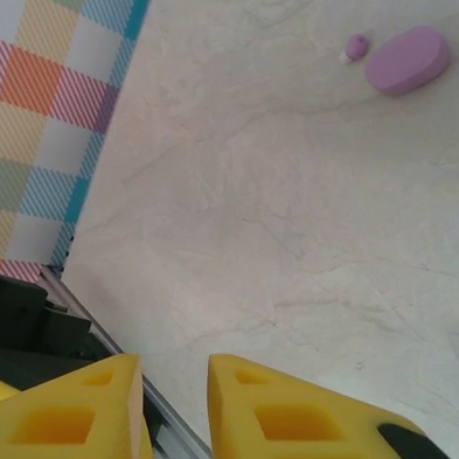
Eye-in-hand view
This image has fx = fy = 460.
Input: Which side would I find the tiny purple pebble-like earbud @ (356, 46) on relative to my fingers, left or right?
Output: right
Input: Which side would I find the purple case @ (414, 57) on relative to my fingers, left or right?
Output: right
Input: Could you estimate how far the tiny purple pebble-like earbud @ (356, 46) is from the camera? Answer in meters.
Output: 0.407
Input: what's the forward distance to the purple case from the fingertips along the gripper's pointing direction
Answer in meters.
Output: 0.299
